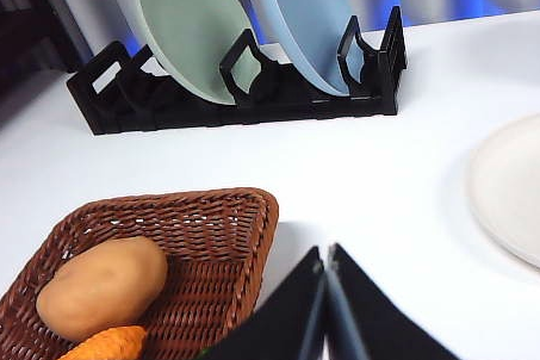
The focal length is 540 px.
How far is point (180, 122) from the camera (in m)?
0.675
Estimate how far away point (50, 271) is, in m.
0.434
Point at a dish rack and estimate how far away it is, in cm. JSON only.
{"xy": [138, 99], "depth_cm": 70.5}
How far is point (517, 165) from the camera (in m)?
0.483
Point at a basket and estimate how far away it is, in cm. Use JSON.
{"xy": [215, 235], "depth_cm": 45.4}
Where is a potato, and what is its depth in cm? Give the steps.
Location: (106, 286)
Edges: (86, 252), (122, 324)
Size in pixels = √((122 − 86)² + (324 − 252)²) = 80 px
True size ≈ 6.0 cm
Depth = focal length × true size ÷ size in pixels = 540 × 6.0 ÷ 80 = 40.5 cm
